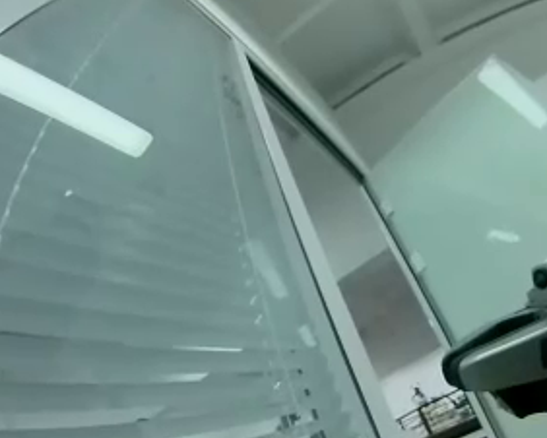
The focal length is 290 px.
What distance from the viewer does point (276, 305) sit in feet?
1.071

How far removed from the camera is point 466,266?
102.3 centimetres

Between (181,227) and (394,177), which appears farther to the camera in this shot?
(394,177)

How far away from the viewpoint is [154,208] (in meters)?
0.293

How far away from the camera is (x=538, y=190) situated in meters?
0.872

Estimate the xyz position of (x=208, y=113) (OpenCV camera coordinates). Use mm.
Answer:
(-112, -179, 523)

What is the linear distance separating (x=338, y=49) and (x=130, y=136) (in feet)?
9.023

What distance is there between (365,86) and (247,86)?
249.4 cm

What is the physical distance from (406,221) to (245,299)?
1258 mm

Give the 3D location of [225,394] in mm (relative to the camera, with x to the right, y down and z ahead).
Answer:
(-45, 137, 213)

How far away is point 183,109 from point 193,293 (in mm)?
312

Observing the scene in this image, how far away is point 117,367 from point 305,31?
9.294 feet

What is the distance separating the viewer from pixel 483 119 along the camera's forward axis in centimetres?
119.0

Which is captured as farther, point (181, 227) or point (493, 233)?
point (493, 233)

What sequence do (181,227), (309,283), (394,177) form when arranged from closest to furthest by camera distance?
1. (181,227)
2. (309,283)
3. (394,177)

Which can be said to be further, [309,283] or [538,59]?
[538,59]

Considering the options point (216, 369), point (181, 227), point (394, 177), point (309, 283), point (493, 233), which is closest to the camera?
point (216, 369)

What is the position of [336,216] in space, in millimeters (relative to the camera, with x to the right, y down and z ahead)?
(544, -37, 2580)

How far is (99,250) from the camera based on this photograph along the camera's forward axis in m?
0.225

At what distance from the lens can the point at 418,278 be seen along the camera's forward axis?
119.5 cm

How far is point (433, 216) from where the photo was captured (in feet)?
4.080

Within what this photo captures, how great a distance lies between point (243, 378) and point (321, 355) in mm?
115

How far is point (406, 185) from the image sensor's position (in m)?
1.442
